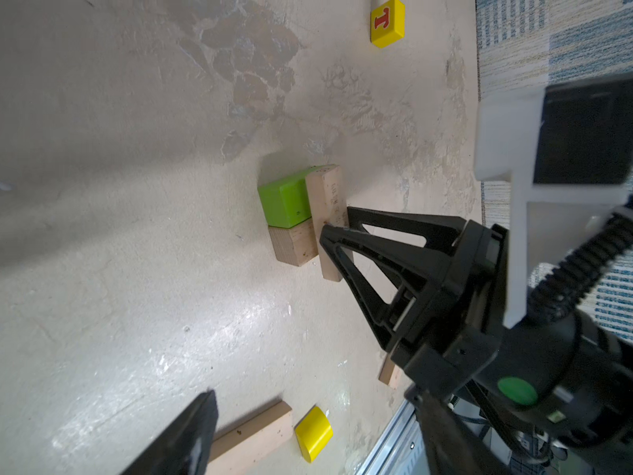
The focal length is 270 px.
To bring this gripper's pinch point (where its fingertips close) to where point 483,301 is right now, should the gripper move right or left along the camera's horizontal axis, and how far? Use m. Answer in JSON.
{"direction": "right", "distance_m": 0.079}

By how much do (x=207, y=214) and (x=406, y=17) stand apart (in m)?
0.336

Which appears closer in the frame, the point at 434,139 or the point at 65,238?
the point at 65,238

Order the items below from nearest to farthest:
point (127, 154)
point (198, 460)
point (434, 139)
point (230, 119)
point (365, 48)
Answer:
point (198, 460) → point (127, 154) → point (230, 119) → point (365, 48) → point (434, 139)

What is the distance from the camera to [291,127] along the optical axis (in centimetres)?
22.1

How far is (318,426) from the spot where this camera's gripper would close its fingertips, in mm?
201

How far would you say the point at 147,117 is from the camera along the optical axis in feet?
0.500

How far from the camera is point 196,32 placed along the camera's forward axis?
165mm

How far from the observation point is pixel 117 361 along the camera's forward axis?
155 millimetres

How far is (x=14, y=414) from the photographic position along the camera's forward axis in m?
0.130

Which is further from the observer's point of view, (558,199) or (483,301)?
(483,301)

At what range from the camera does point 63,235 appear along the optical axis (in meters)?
0.134

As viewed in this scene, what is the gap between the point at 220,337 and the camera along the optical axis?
0.195m

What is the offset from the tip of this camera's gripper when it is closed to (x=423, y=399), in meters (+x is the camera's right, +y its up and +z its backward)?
(0.037, -0.004, 0.003)

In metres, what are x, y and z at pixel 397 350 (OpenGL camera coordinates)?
(0.045, -0.059, -0.151)

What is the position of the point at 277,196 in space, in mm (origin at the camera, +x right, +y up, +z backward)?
(-28, 28, -188)

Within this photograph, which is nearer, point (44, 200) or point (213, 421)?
point (213, 421)

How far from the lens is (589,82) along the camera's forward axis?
0.081 metres

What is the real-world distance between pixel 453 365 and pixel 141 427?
183mm

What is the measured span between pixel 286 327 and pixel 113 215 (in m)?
0.150

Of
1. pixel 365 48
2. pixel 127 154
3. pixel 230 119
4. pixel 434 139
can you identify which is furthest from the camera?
pixel 434 139

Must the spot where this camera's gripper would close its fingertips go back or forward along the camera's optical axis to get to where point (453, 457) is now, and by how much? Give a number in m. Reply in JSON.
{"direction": "back", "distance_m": 0.025}

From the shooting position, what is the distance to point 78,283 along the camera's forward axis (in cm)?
14.0

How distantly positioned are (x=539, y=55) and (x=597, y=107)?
1.871 ft

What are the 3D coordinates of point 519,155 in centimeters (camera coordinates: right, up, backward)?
(7.5, 2.8, -9.6)

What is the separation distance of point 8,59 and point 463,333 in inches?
8.86

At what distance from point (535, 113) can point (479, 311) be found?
0.078 meters
